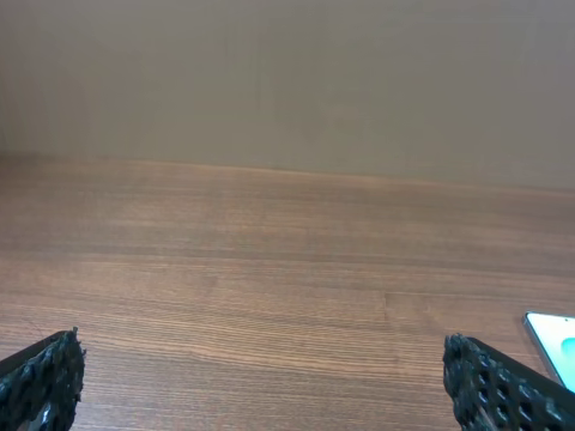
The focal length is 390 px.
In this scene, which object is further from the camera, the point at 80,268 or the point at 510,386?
the point at 80,268

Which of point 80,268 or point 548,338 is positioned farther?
point 80,268

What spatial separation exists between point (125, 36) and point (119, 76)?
0.192 feet

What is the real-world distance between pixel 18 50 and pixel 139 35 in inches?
7.64

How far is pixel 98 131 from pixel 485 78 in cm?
59.2

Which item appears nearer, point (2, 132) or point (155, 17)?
point (155, 17)

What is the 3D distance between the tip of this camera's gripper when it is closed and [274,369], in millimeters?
220

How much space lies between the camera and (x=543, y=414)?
0.067 metres

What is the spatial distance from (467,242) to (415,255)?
3.21 inches

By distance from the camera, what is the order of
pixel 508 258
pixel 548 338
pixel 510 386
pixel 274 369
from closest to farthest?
pixel 510 386 < pixel 274 369 < pixel 548 338 < pixel 508 258

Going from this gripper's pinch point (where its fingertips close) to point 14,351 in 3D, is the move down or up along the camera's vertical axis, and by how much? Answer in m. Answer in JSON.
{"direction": "down", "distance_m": 0.073}

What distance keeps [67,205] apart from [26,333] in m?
0.232

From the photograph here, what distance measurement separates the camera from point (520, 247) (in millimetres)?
473

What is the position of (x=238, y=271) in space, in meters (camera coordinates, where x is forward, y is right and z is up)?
(0.400, -0.050, -0.058)

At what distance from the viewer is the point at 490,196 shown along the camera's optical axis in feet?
1.940

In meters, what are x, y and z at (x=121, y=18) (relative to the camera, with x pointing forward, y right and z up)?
(0.532, -0.233, 0.277)

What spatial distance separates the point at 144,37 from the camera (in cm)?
54.4

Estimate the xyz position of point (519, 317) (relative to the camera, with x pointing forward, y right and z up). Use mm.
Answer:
(366, 215, -95)

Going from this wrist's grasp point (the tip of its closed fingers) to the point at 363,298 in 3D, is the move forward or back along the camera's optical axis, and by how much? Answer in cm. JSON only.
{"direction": "forward", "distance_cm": 28.0}

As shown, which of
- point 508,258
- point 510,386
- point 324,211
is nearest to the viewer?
point 510,386

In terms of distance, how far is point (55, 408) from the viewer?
8.2 centimetres

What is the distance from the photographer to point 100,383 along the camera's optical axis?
27.5cm

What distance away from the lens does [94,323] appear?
12.78 inches

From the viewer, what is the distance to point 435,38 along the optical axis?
529mm

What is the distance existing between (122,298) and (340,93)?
40.8 cm

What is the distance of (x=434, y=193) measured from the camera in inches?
23.16

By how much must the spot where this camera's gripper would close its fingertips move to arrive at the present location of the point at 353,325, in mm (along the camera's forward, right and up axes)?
(249, 63, -63)
